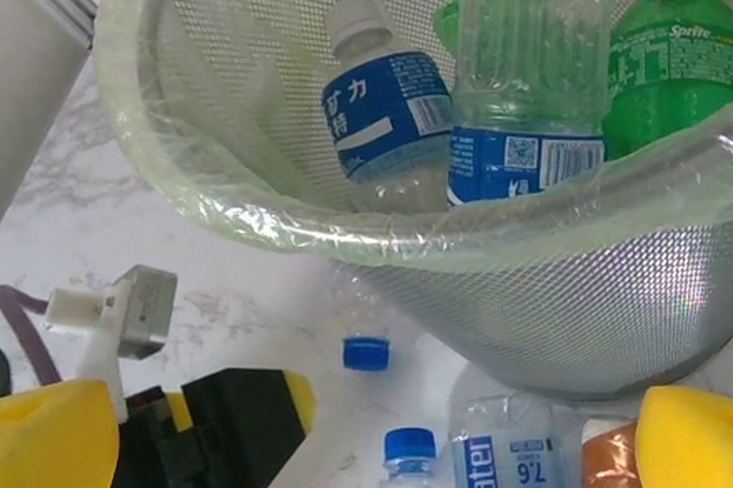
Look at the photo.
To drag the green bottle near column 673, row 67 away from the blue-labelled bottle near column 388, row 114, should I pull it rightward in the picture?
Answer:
yes
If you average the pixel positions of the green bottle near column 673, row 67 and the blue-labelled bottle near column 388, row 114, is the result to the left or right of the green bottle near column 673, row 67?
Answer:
left
